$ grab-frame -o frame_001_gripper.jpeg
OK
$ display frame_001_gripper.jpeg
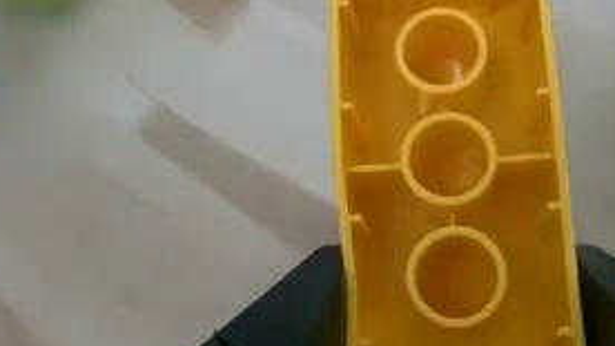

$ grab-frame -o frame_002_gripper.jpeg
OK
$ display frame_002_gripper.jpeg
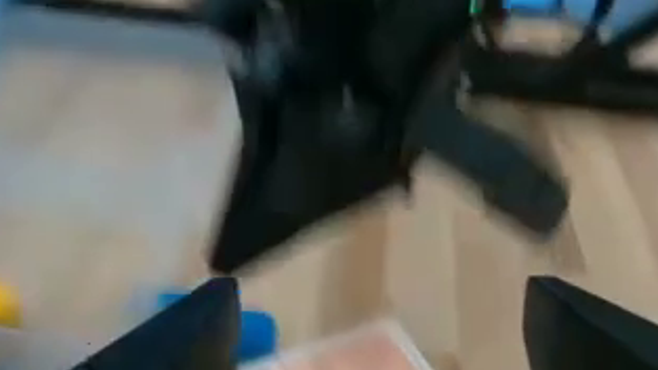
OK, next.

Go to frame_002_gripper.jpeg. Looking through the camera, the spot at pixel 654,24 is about 55.9 cm away.
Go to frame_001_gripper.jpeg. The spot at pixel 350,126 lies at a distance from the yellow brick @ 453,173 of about 1.6 cm.
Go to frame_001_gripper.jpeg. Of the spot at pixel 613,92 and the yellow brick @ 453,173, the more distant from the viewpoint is the spot at pixel 613,92.
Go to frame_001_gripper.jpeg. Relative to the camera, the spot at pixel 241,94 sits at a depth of 16.3 cm.
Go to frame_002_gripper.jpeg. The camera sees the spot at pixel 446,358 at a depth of 38.1 cm.
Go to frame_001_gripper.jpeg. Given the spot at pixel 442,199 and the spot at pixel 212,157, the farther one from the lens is the spot at pixel 212,157.
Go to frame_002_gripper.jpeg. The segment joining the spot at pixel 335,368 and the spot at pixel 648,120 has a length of 40.7 cm.
